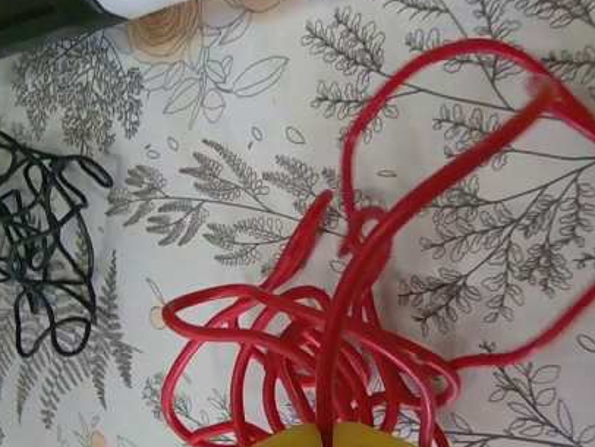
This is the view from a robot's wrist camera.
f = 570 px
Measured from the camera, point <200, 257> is 18 cm away.
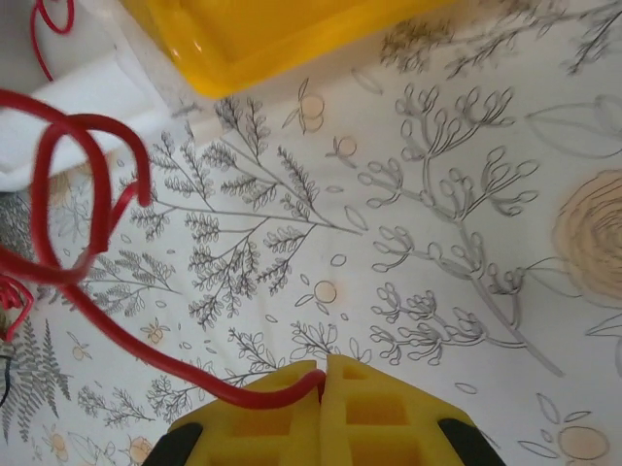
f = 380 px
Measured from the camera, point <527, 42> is 11 cm away.
